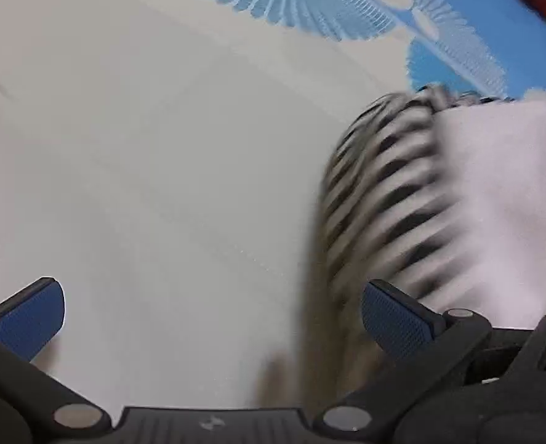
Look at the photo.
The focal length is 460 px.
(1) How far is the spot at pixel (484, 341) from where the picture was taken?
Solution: Around 0.090 m.
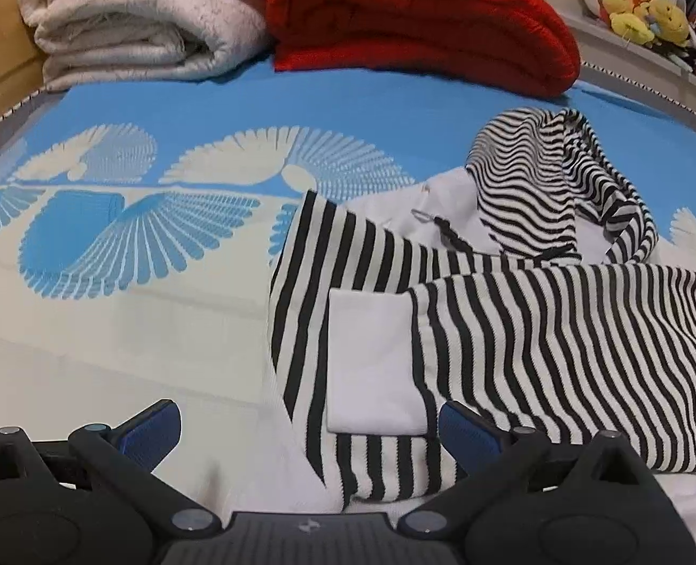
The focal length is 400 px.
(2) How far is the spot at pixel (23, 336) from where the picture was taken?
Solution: Around 0.251 m.
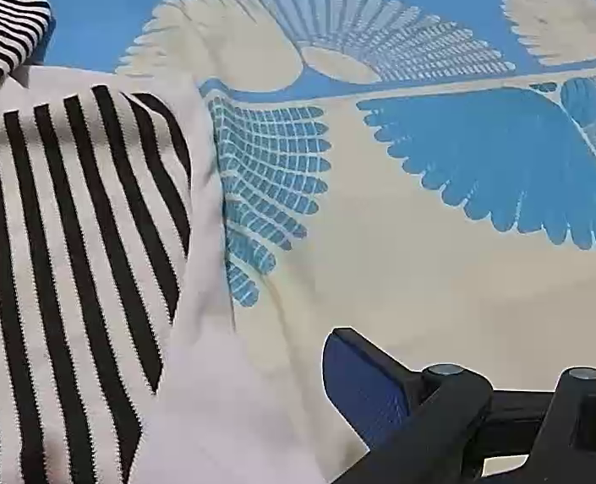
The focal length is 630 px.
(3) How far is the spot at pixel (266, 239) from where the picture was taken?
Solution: Around 0.282 m.
